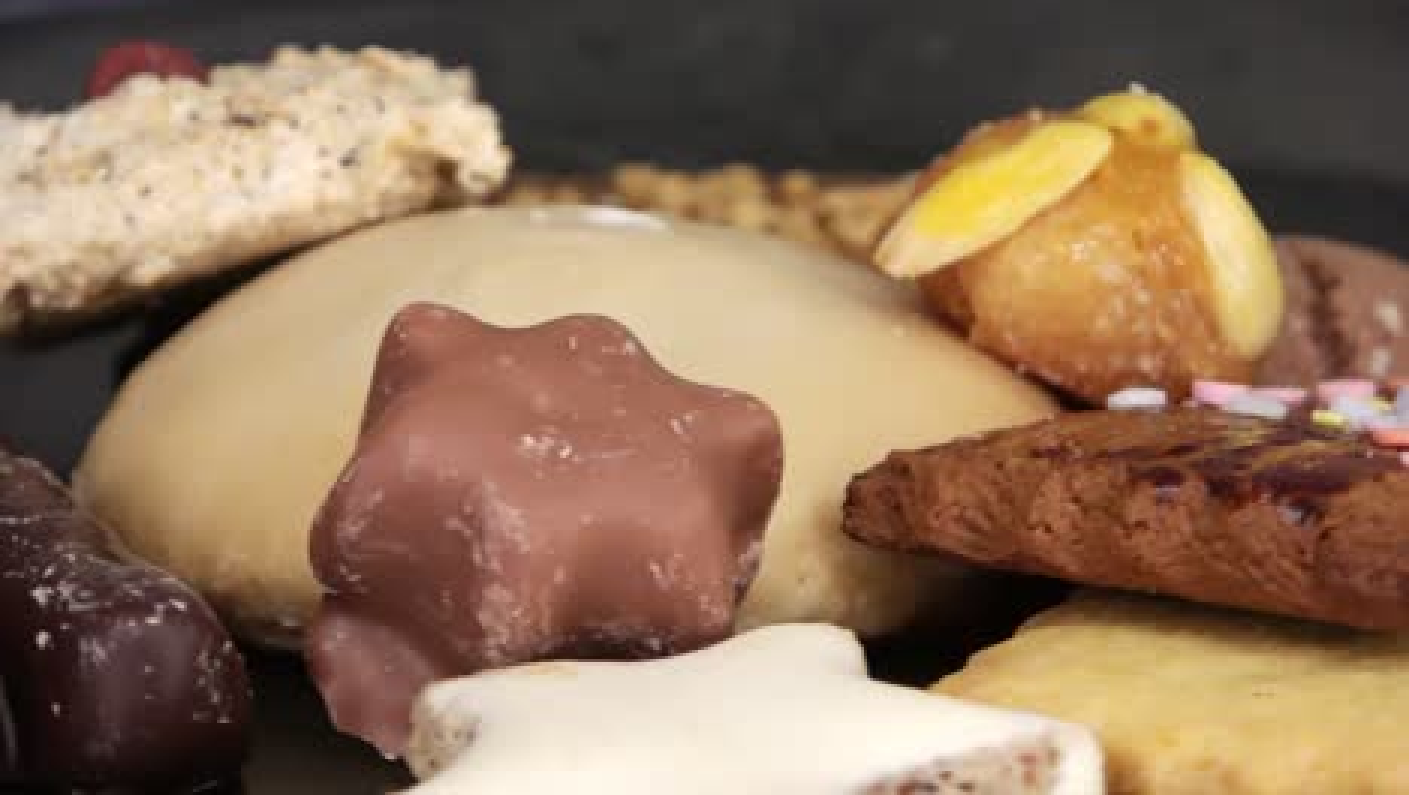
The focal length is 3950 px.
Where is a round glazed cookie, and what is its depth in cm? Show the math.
Position in the image: (663, 281)
Endpoints: (103, 426), (1034, 389)
Size in the image = √((1034 − 103)² + (426 − 389)²) = 932 px
Actual size ≈ 6.6 cm
Depth = focal length × actual size / size in the image = 3950 × 6.6 / 932 = 28.0 cm
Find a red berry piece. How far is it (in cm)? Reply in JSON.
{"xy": [143, 64], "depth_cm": 31.9}
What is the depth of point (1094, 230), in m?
0.279
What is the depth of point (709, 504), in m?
0.246
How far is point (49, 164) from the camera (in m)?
0.293
